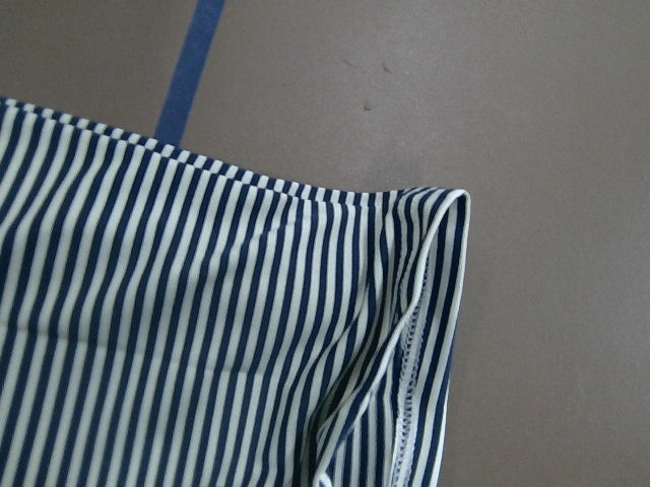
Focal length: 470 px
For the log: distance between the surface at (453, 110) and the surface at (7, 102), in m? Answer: Best guess: 0.176 m.
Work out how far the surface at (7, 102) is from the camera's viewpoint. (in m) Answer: The depth is 0.162 m.
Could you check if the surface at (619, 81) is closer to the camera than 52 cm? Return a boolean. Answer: true
